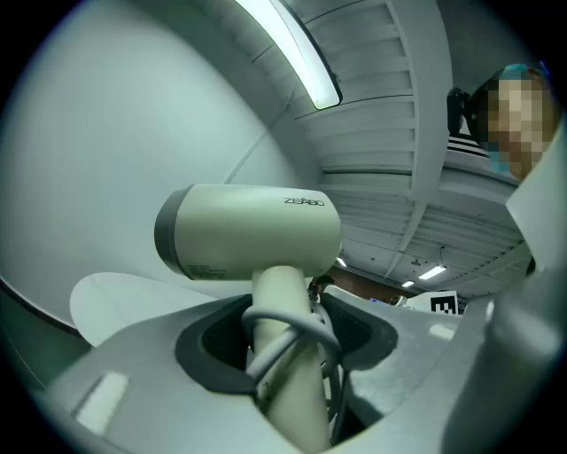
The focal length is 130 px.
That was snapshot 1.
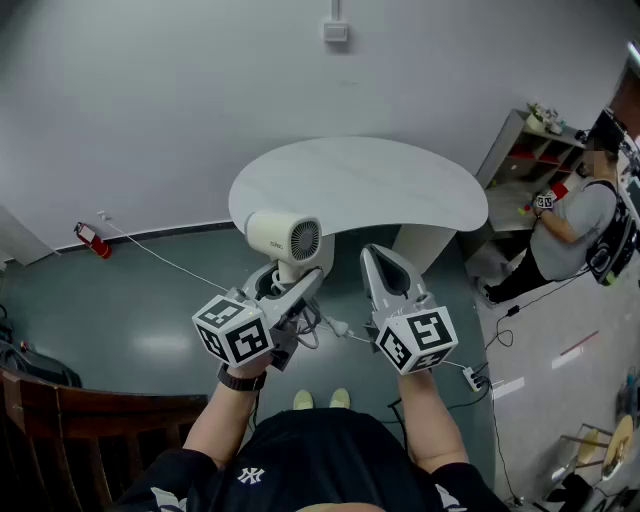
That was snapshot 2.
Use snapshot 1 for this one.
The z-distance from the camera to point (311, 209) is 10.1 centimeters.
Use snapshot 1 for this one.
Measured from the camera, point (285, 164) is 126.9 centimeters away.
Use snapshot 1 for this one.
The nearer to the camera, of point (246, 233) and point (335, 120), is point (246, 233).
